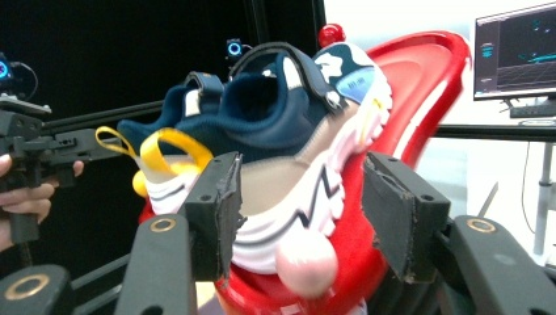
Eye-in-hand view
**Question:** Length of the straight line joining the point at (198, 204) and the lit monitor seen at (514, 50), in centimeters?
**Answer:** 158.1 centimeters

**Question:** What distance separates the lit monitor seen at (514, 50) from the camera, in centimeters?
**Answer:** 119.0 centimeters

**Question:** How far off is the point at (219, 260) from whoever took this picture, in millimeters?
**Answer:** 75 millimeters

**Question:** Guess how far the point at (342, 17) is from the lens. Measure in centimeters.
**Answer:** 158.9 centimeters

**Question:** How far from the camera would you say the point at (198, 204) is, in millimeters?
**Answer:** 70 millimeters

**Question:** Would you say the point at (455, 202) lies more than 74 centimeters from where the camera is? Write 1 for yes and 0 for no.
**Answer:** 1

